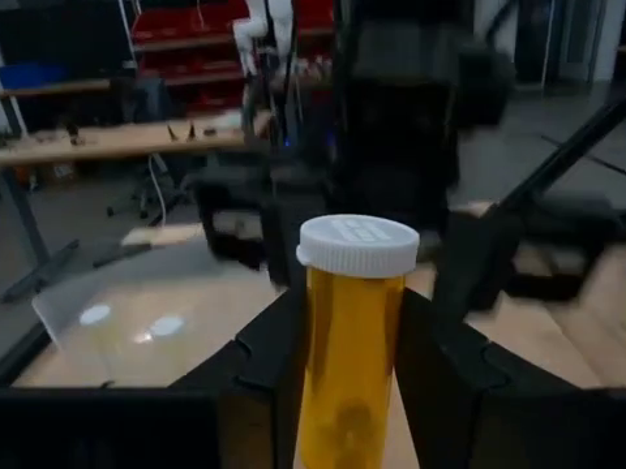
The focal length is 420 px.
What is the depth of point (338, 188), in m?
0.19
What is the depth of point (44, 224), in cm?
315.8
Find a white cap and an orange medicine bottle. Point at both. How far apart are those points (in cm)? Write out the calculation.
White cap: at (357, 245), depth ≈ 8.7 cm
Orange medicine bottle: at (351, 344), depth ≈ 9.3 cm
Offset in the image plane ≈ 2.2 cm
Depth offset = 9.3 − 8.7 = 0.6 cm
Total distance = √(offset in the image plane² + depth offset²) = √(2.2² + 0.6²) = 2.3 cm
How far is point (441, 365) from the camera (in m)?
0.07
